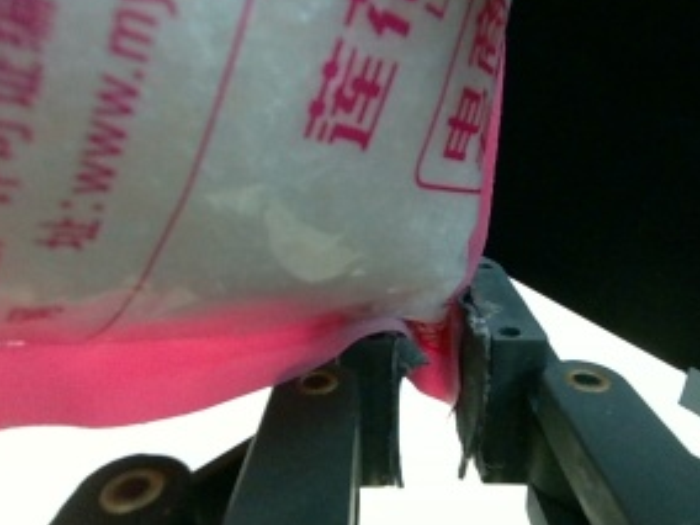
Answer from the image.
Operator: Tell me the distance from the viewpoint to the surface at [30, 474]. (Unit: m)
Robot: Somewhere near 0.154 meters.
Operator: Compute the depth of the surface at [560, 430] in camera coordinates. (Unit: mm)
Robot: The depth is 62 millimeters.
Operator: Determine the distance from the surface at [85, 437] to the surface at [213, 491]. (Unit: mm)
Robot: They're about 126 millimeters apart.
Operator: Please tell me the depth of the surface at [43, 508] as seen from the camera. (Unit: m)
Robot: Roughly 0.146 meters from the viewpoint.
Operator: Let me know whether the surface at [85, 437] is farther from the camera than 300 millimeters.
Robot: no
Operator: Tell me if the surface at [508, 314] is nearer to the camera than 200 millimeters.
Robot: yes
